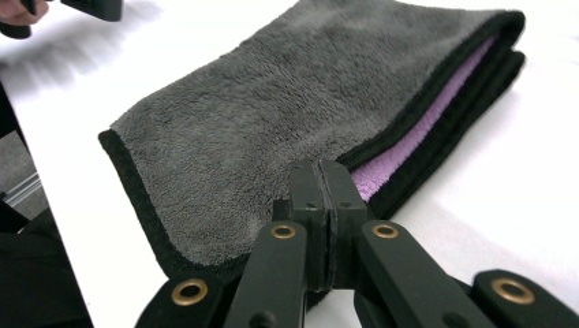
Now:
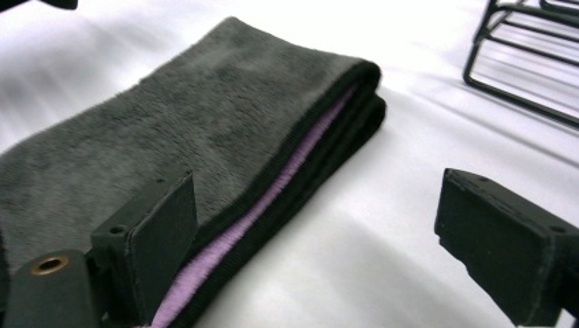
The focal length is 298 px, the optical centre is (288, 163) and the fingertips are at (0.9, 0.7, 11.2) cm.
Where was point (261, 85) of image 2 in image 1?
[377, 42]
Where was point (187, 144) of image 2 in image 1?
[310, 97]
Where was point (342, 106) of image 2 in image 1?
[478, 60]
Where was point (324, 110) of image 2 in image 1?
[463, 59]
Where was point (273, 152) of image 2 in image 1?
[414, 94]
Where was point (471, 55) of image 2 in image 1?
out of view
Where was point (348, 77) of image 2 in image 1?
[489, 27]
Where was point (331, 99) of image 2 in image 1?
[469, 49]
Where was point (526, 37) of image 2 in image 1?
out of view
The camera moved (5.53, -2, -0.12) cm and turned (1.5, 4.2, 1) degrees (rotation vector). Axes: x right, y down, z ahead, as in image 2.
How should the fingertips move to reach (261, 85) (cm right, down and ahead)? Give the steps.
Match in image 1: (377, 42)
Lens distortion: small
With the camera's turn undone = (377, 42) rotated by (-1.5, -4.2, -1) degrees = (351, 52)
Disparity in x = 351 - 261 = 90 px
Pixels from centre = 351 - 288 = 63 px
Depth = (focal length * move right - pixels from centre * move ahead) / disparity = (298 * 5.53 - 63 * (-0.12)) / 90 = (1647.94 - (-7.56)) / 90 = 1655.5 / 90 = 18.4 cm
Right of the camera = (x - centre x) * depth / focal length = (261 - 288) * 18.4 / 298 = -1.7 cm
Down from the camera = (y - centre y) * depth / focal length = (85 - 163) * 18.4 / 298 = -4.8 cm
Offset = (right, down, depth) - fingertips = (-1.7, -4.8, 18.4) - (0.9, 0.7, 11.2) = (-2.6, -5.5, 7.2) cm
Would closing now pinch that exact spot? no
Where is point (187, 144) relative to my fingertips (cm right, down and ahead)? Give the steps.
Match in image 1: (310, 97)
Lens distortion: small
With the camera's turn undone = (310, 97) rotated by (-1.5, -4.2, -1) degrees = (287, 105)
Disparity in x = 287 - 187 = 100 px
Pixels from centre = 287 - 288 = -1 px
Depth = (focal length * move right - pixels from centre * move ahead) / disparity = (298 * 5.53 - (-1) * (-0.12)) / 100 = (1647.94 - 0.12) / 100 = 1647.82 / 100 = 16.5 cm
Right of the camera = (x - centre x) * depth / focal length = (187 - 288) * 16.5 / 298 = -5.6 cm
Down from the camera = (y - centre y) * depth / focal length = (144 - 163) * 16.5 / 298 = -1.1 cm
Offset = (right, down, depth) - fingertips = (-5.6, -1.1, 16.5) - (0.9, 0.7, 11.2) = (-6.5, -1.8, 5.3) cm
Would closing now pinch that exact spot? no
